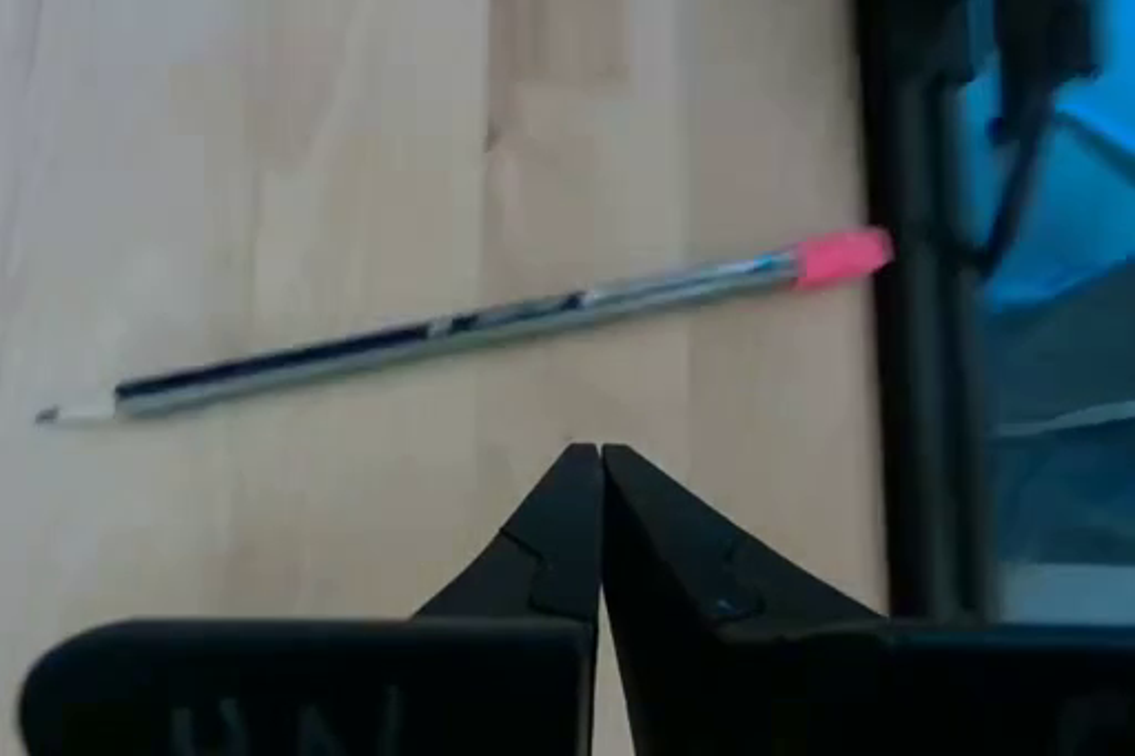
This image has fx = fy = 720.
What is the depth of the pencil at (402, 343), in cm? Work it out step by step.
Physical span ≈ 18.6 cm
Edge pixels: (36, 417), (892, 246)
Span in the image = sqrt((892 - 36)^2 + (417 - 246)^2) = 873 px
Depth = focal length * physical span / span in the image = 720 * 18.6 / 873 = 15.3 cm
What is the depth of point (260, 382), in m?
0.143
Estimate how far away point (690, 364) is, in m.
0.163
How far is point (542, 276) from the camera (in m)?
0.160
